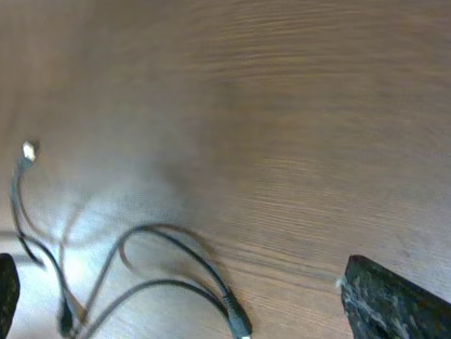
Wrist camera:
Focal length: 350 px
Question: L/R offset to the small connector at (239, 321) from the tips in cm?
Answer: Right by 5.2 cm.

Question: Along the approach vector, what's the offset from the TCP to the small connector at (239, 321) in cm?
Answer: Approx. 15.5 cm.

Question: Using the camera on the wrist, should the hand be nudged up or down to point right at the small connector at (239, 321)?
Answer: Down.

